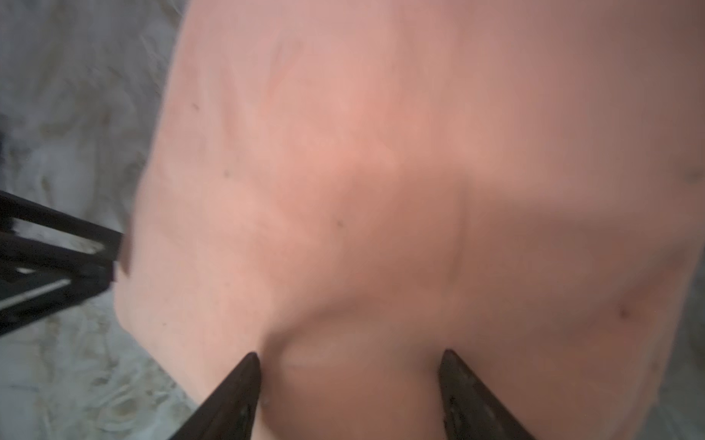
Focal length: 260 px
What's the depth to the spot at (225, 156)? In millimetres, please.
It's roughly 110 millimetres from the lens.
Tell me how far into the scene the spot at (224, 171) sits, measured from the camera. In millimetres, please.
It's 110 millimetres away.
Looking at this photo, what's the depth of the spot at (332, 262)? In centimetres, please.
Roughly 10.0 centimetres from the viewpoint.
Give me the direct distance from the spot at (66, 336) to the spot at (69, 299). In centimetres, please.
Roughly 15.4 centimetres.
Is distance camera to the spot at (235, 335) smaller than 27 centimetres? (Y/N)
Y.
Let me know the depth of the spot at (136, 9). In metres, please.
0.210 metres, roughly.
